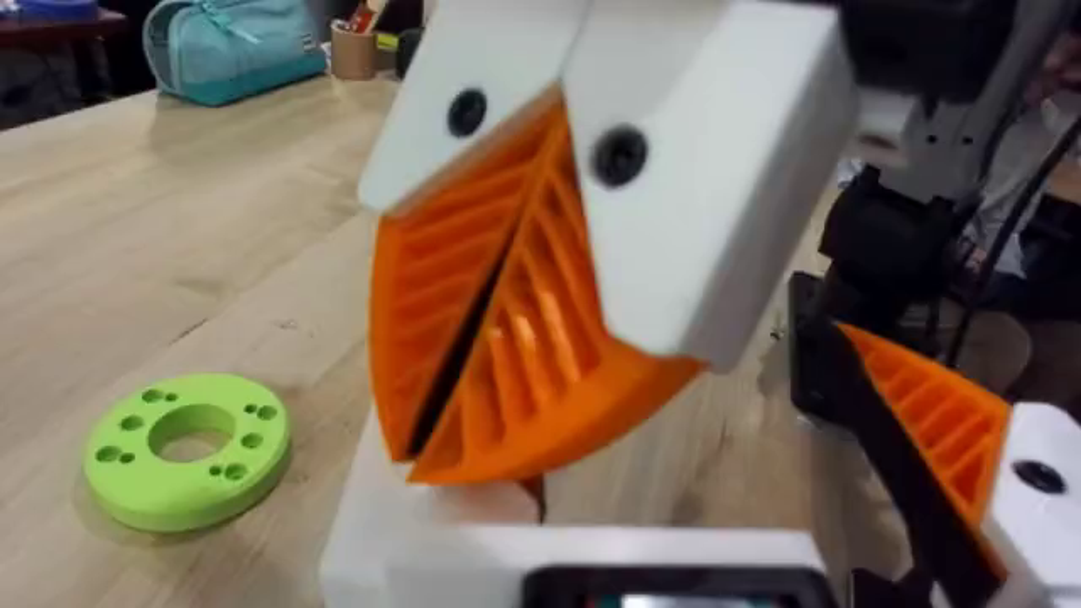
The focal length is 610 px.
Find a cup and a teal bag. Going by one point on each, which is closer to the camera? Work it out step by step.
Cup: pixel (352, 49), depth: about 80.4 cm
Teal bag: pixel (228, 43), depth: about 66.4 cm
Depths: 66.4 < 80.4
Closer to the camera: teal bag
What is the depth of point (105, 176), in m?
0.52
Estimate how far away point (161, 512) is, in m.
0.27
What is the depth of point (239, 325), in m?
0.40
